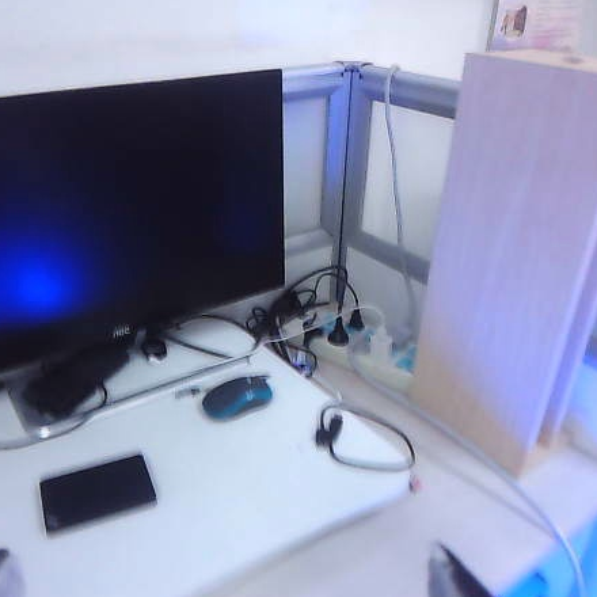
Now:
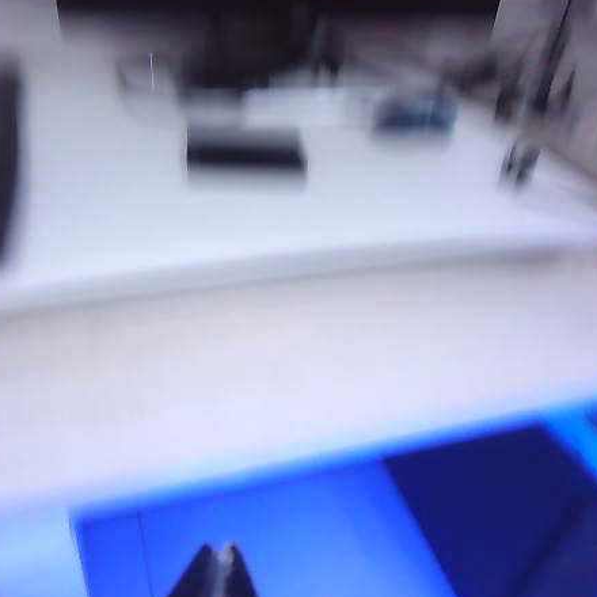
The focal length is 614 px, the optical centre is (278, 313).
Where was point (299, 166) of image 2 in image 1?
[149, 491]
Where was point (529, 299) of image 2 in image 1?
[362, 564]
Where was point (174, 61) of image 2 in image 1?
[14, 386]
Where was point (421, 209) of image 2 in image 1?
[259, 517]
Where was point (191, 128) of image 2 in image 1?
[44, 478]
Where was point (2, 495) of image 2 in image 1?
out of view
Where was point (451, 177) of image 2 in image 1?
[277, 463]
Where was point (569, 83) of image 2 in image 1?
[356, 311]
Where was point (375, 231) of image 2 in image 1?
[224, 560]
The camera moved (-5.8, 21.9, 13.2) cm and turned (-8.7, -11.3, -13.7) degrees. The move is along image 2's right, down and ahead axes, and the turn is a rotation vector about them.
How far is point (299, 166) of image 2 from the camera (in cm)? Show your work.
Same point in image 1: (149, 491)
Lens distortion: small
Corrected for the turn = (149, 491) rotated by (8.7, 11.3, 13.7) degrees = (248, 371)
Shift in y = 371 − 166 = 205 px
Pixels from centre = 371 − 313 = 58 px
Depth = (focal length × move down − pixels from centre × move ahead) / shift = (614 × 21.9 − 58 × 13.2) / 205 = (13446.6 − 765.6) / 205 = 12681 / 205 = 61.9 cm
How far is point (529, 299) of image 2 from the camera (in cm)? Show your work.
Same point in image 1: (362, 564)
Lens distortion: small
Corrected for the turn = (362, 564) rotated by (8.7, 11.3, 13.7) degrees = (430, 495)
Shift in y = 495 − 299 = 196 px
Pixels from centre = 495 − 313 = 182 px
Depth = (focal length × move down − pixels from centre × move ahead) / shift = (614 × 21.9 − 182 × 13.2) / 196 = (13446.6 − 2402.4) / 196 = 11044.2 / 196 = 56.3 cm
